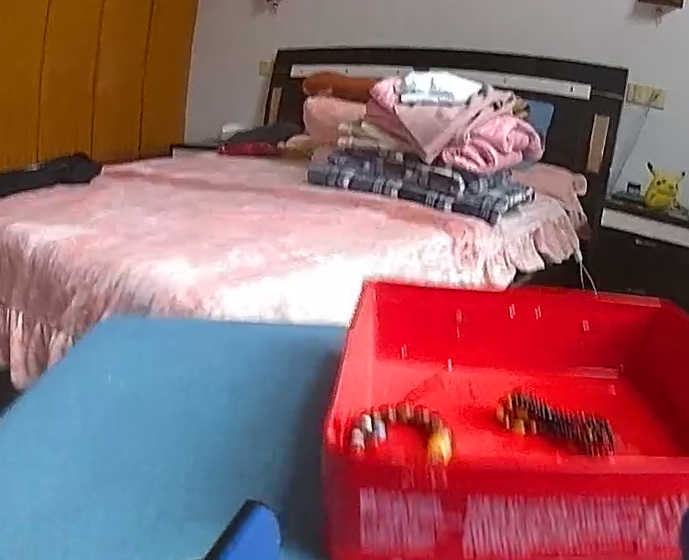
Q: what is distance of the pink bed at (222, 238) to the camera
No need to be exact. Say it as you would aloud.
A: Ninety-seven centimetres
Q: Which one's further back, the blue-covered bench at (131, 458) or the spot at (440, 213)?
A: The spot at (440, 213)
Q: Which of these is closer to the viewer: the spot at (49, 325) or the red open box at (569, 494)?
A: The red open box at (569, 494)
